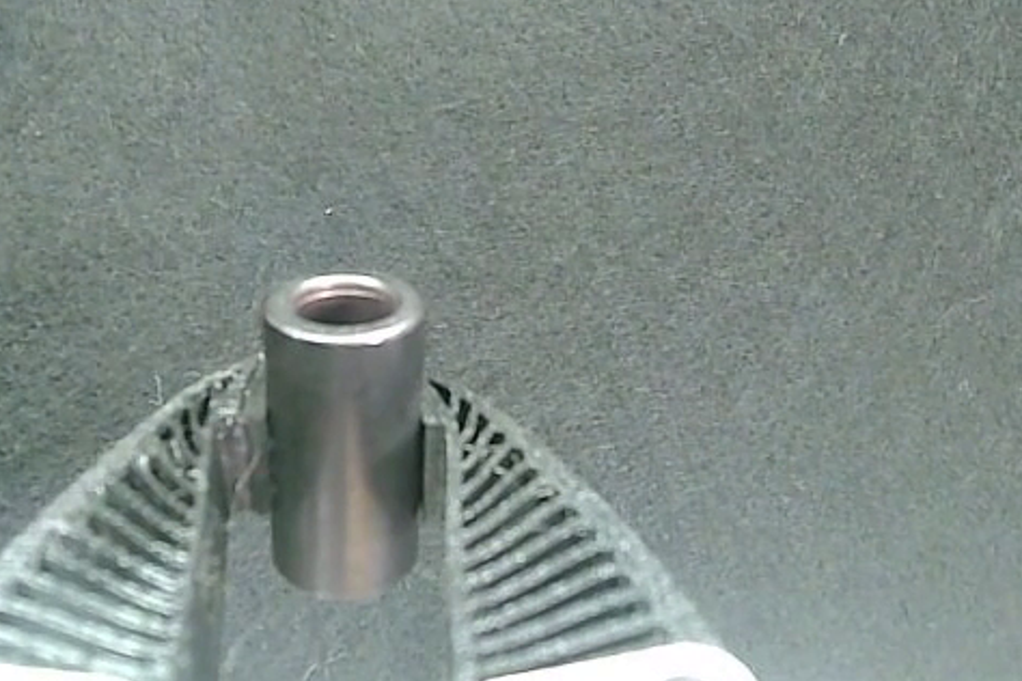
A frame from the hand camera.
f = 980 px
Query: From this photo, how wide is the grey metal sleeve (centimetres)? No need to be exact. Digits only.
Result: 2
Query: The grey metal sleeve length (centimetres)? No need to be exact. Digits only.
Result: 4
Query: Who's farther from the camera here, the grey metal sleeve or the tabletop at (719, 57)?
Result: tabletop
